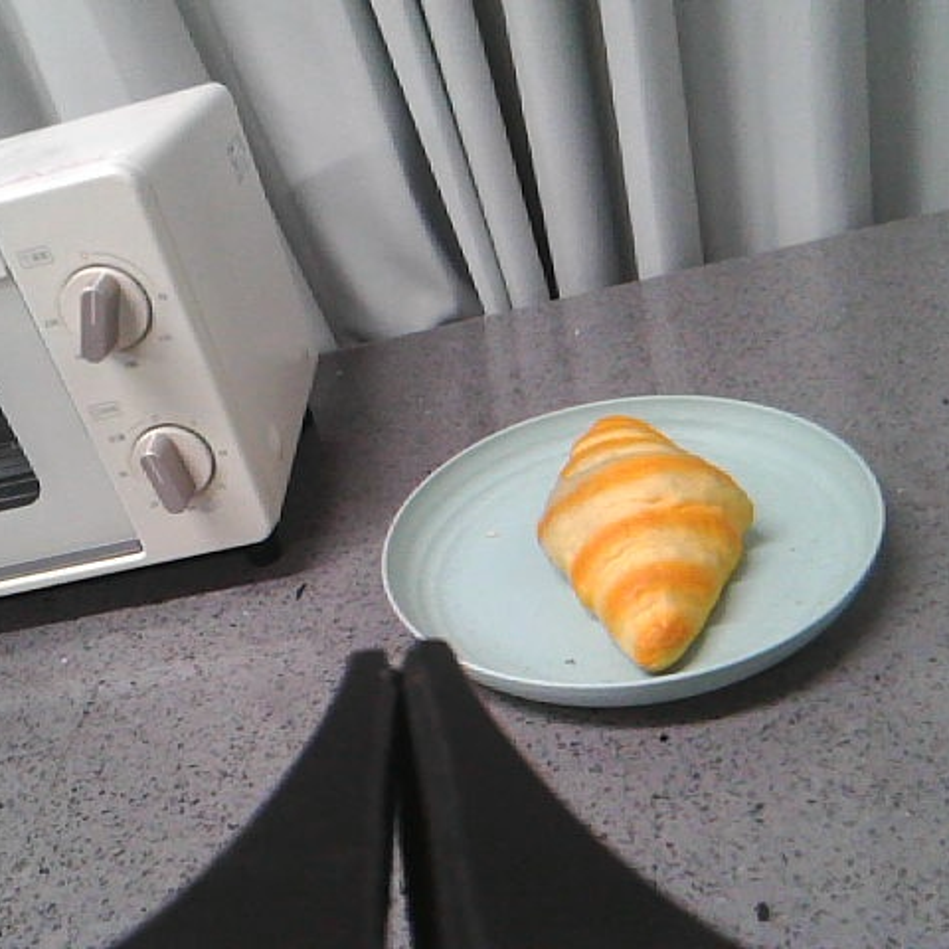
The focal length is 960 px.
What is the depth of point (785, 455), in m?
0.42
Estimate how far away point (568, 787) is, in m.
0.32
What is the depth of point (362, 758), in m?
0.09
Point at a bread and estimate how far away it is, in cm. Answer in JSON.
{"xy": [643, 524], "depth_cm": 36.0}
